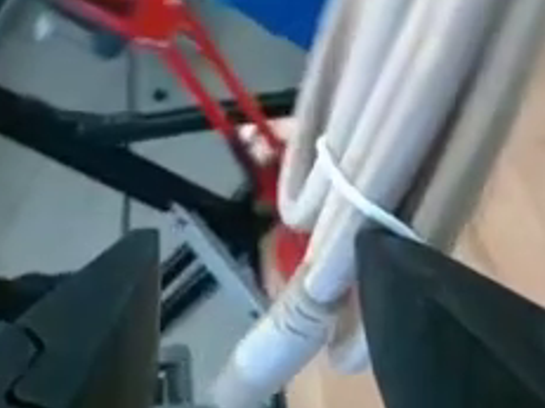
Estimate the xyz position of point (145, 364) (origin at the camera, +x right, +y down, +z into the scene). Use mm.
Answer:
(-15, 18, 87)

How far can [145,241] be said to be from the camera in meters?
0.098

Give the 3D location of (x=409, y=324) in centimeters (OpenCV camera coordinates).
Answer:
(1.5, 1.3, 9.1)

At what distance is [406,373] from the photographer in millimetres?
94

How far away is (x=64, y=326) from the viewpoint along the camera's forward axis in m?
0.073

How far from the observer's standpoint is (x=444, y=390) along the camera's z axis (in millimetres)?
83

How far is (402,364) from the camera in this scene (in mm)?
95

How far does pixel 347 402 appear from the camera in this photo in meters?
0.647

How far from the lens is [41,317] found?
0.075 metres

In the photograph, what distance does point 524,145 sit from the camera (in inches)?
24.05

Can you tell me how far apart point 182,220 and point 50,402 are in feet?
2.415

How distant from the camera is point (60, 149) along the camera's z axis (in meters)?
0.714

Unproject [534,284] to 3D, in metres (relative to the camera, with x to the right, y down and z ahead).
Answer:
(0.176, 0.053, 0.553)
